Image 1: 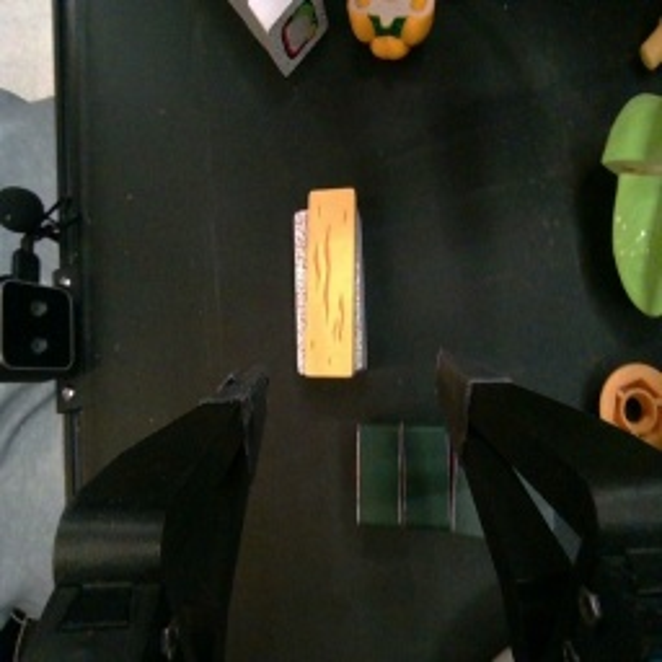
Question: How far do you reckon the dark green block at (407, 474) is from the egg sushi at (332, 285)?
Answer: They're about 0.081 m apart.

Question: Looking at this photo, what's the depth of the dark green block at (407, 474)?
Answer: I'd estimate 0.204 m.

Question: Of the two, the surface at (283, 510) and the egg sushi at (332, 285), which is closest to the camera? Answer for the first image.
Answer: It's the egg sushi at (332, 285).

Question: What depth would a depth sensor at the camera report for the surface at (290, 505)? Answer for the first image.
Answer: The camera is 0.242 m from the surface at (290, 505).

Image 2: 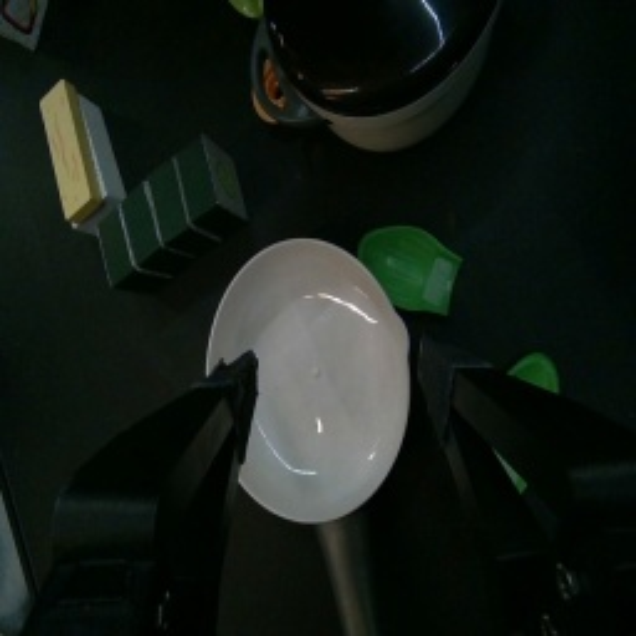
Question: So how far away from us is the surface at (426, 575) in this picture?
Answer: About 0.247 m from the camera.

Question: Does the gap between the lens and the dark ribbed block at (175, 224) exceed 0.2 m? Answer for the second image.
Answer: Yes.

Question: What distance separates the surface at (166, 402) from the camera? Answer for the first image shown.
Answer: Depth: 0.257 m.

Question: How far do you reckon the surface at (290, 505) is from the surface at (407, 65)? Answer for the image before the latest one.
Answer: Estimated: 0.212 m.

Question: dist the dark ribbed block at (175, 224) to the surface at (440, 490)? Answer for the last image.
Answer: 0.214 m

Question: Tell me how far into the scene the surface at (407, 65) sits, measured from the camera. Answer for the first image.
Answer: The camera is 0.248 m from the surface at (407, 65).

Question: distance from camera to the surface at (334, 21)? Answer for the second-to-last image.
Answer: About 0.261 m from the camera.

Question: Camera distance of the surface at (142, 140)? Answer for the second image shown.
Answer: 0.310 m from the camera.

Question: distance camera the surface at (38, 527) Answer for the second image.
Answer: The surface at (38, 527) sits about 0.330 m away.

